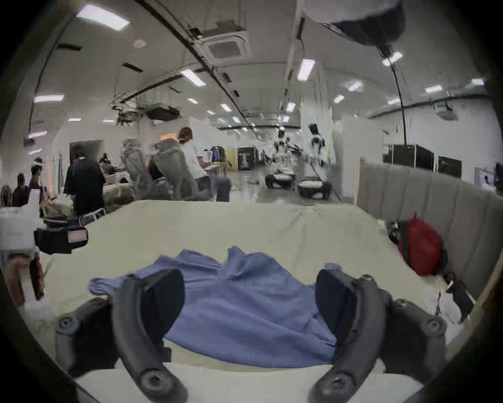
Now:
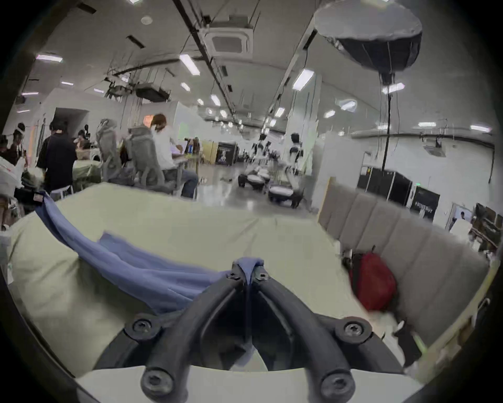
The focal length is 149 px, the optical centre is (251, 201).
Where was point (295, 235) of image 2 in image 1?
[340, 218]
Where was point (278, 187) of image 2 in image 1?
[306, 181]
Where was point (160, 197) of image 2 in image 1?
[202, 203]
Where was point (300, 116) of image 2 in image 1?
[312, 106]
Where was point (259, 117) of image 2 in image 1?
[272, 116]
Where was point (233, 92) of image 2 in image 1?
[240, 97]
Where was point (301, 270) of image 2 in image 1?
[357, 247]
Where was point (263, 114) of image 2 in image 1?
[275, 112]
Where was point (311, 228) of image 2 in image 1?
[352, 211]
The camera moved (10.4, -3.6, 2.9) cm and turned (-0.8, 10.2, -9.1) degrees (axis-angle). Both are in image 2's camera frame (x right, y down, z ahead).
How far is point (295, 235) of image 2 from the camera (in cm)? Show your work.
Same point in image 1: (340, 218)
Lens distortion: too large to triangulate
Depth by eye: about 82.4 cm
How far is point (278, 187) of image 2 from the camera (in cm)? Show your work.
Same point in image 1: (306, 181)
Lens distortion: small
Without the rotation = (306, 181) rotated by (0.8, -10.2, 9.1) degrees = (280, 186)
Shift in x = 280 - 278 = 2 px, too small to triangulate
Depth by eye: about 305.1 cm
